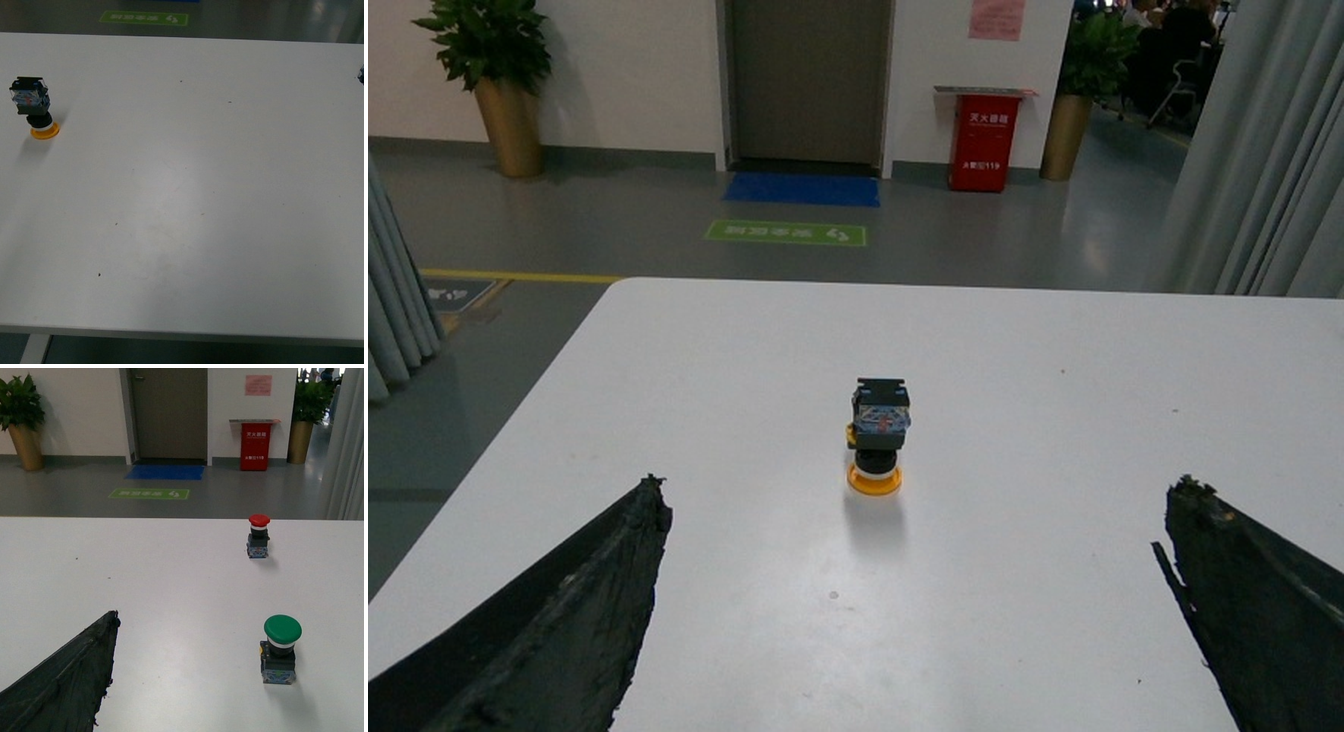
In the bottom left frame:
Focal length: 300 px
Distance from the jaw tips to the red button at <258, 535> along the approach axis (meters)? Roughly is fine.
approximately 0.41 meters
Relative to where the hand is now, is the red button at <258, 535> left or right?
right
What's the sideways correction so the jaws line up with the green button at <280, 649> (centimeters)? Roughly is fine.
6 centimeters to the right
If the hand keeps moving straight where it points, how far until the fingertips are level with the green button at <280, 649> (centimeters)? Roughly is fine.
approximately 14 centimeters
